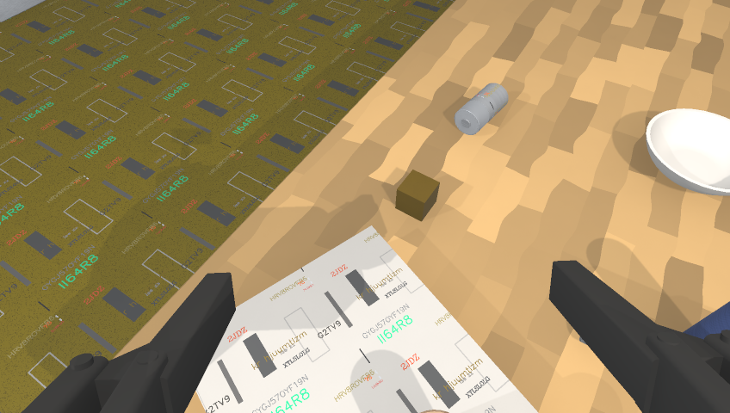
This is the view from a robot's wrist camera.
| the battery at x=481, y=108 left/right of gripper | right |
| fingertip-to-bowl at x=692, y=149 displacement (mm; positive means left and up and forward) | [-280, 5, 239] |
| sideways alignment to the cube at x=417, y=194 (mm; count left as positive) | -33 |
| the battery at x=481, y=108 offset above or below gripper aim (wrist camera) (mm; use signs: + is up) | 38 |
| pixel x=528, y=291 lateral offset from the gripper axis (mm; count left as positive) | -108 |
| fingertip centering move for pixel x=496, y=337 (mm; use signs: + is left and up) | [-78, -96] |
